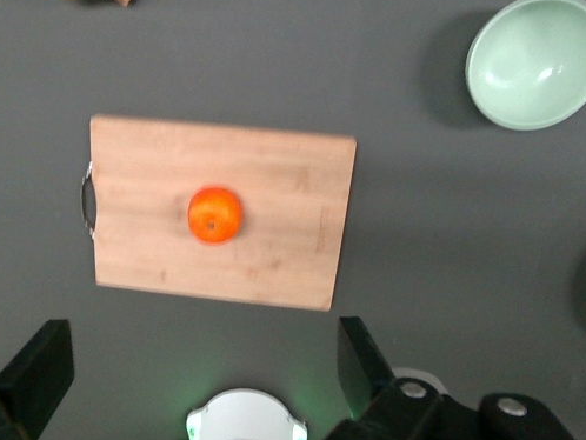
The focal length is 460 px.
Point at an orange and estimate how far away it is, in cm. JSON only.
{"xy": [214, 211], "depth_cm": 53.6}
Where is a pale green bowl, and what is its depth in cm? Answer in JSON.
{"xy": [535, 59], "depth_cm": 50.6}
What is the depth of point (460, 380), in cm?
65.2
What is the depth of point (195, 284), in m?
0.629
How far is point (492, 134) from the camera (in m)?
0.545
